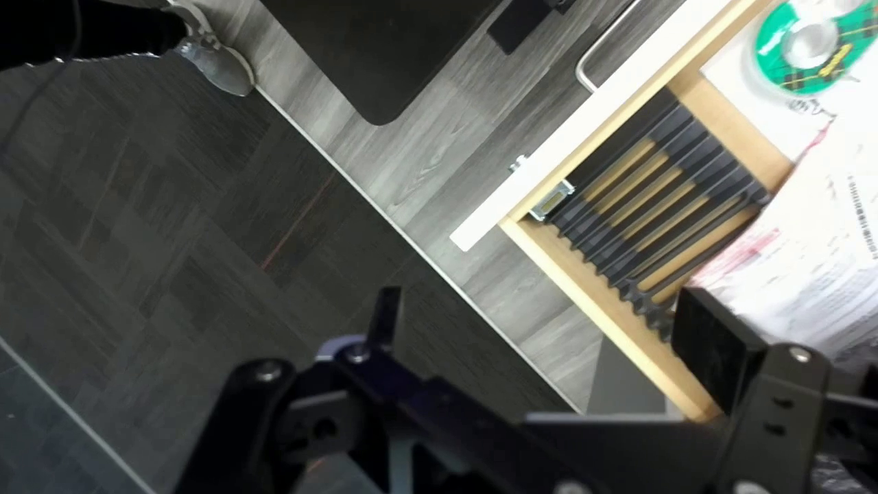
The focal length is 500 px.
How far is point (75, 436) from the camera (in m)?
2.370
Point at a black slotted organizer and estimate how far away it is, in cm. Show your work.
Position in the image: (666, 201)
Edges: (601, 274), (727, 150)
Apparent span = √((727 − 601)² + (274 − 150)²) = 177 px
True span ≈ 14.6 cm
Depth = focal length × true span ÷ apparent span = 500 × 14.6 ÷ 177 = 41.2 cm
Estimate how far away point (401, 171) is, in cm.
124.7
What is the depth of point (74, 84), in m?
1.519
